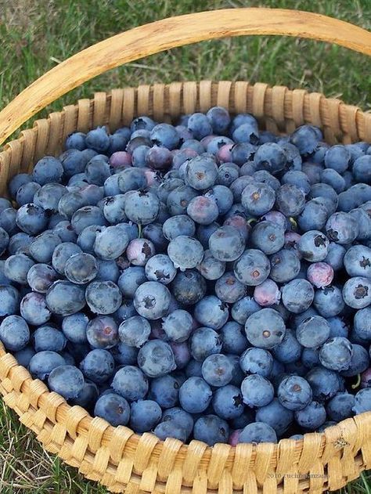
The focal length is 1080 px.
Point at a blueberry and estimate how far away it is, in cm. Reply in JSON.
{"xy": [265, 329], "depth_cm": 44.1}
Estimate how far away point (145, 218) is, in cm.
46.0
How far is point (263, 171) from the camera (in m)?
0.485
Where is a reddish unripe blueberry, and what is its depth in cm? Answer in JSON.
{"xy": [267, 293], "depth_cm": 45.1}
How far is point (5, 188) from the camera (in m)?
0.524
